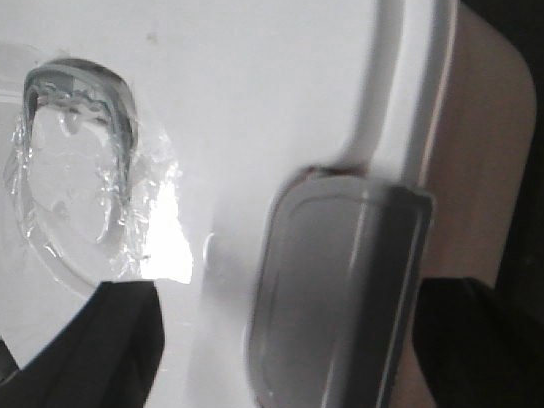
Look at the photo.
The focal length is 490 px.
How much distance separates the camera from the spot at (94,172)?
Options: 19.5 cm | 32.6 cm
19.5 cm
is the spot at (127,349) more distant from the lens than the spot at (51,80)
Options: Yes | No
No
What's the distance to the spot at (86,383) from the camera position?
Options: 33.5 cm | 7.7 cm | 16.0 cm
7.7 cm
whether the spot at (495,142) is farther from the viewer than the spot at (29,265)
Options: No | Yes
No
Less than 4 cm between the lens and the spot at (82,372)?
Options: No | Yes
No
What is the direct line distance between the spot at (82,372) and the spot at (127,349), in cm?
0.8 cm
